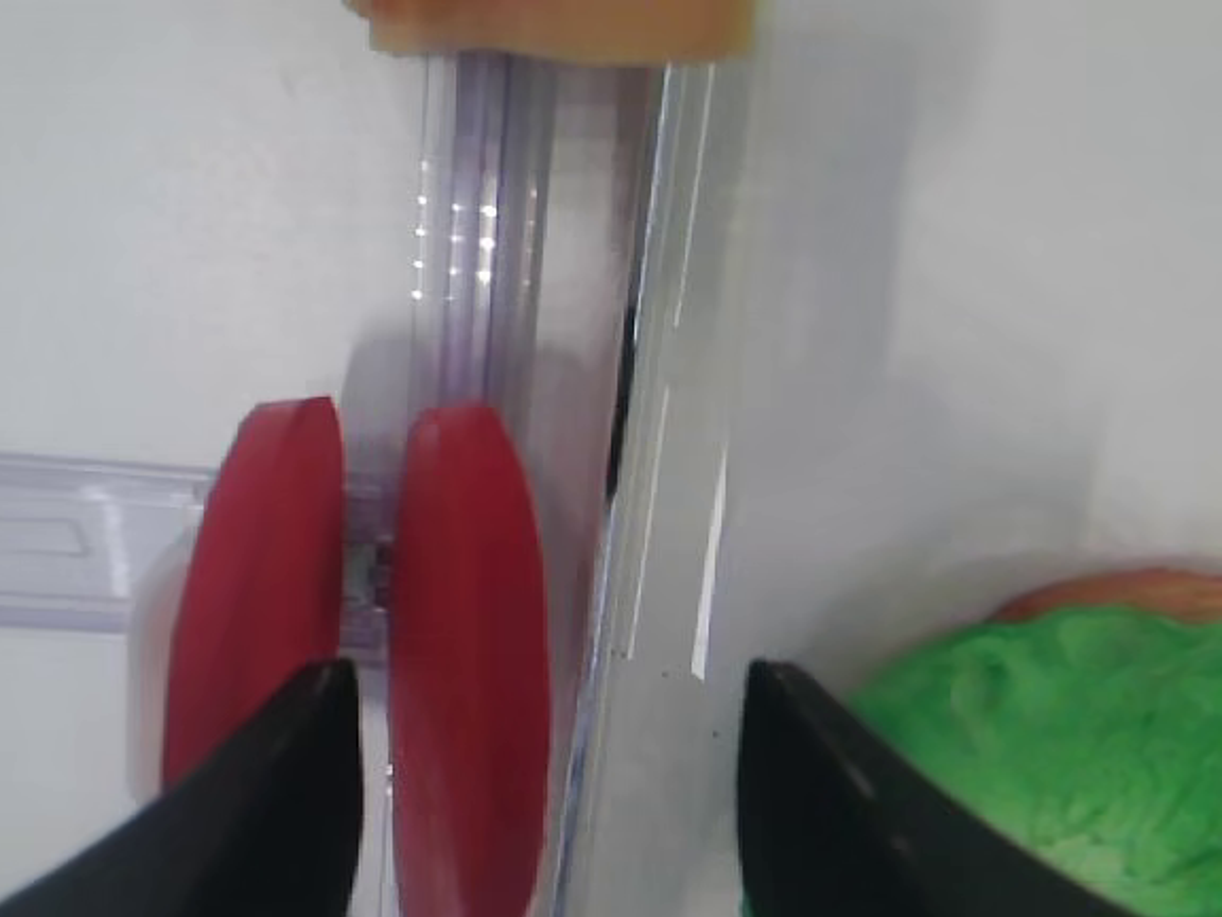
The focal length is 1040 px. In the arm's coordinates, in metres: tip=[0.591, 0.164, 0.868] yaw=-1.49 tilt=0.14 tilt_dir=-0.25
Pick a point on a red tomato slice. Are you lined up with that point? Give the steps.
Red tomato slice: pixel (469, 701)
Going straight down, the gripper lands at: (552, 688)
Gap right in the picture: about -0.010 m
Gap up in the picture: about -0.001 m
Picture right, in the arm's axes = (cos(yaw), sin(yaw)) = (cos(-1.49), sin(-1.49)) = (0.081, -0.997)
Picture up, in the arm's axes = (-sin(yaw), cos(yaw)) = (0.997, 0.081)
Move = gap right * picture right + gap up * picture up = -0.010 * (0.081, -0.997) + (-0.001) * (0.997, 0.081) = (-0.002, 0.010) m
Target = tip + move = (0.591, 0.164) + (-0.002, 0.010) = (0.589, 0.174) m
Distance to move = sqrt((-0.002)^2 + 0.010^2) = 0.010 m
Lined up (within 0.02 m)? 0.010 < 0.02, so yes
